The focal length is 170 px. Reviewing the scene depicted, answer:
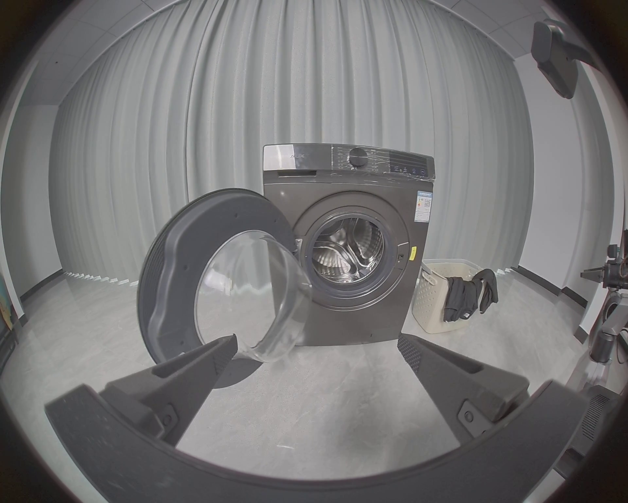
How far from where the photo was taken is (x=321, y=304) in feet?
2.173

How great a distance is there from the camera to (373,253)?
662 millimetres

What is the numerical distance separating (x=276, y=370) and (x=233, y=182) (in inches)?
42.27

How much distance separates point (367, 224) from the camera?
63.1 cm

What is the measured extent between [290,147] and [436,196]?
46.19 inches

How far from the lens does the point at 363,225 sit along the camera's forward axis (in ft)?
2.094

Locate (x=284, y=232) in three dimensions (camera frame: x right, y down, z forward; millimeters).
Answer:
(-81, -53, 462)

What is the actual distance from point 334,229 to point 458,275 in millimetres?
923

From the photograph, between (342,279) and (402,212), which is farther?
(342,279)

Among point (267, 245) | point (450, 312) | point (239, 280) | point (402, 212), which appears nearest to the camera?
point (239, 280)

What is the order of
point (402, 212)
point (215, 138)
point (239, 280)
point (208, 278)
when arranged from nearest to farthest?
point (208, 278) < point (239, 280) < point (402, 212) < point (215, 138)

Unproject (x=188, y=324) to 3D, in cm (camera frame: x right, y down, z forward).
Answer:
(-20.1, 11.7, 22.2)

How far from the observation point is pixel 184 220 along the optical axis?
0.212 meters

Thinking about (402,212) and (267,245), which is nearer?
(267,245)

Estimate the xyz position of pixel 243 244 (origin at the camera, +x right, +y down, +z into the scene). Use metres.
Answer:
(-0.141, -0.013, 0.325)

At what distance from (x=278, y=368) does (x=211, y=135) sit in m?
1.349

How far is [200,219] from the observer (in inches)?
9.04

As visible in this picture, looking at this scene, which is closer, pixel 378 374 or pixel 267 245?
pixel 267 245

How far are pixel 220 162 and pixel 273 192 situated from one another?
0.719 metres

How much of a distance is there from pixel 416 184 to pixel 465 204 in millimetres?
1138

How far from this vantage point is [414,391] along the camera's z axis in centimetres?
49.3

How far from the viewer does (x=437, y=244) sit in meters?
1.165

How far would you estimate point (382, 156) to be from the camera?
1.582ft
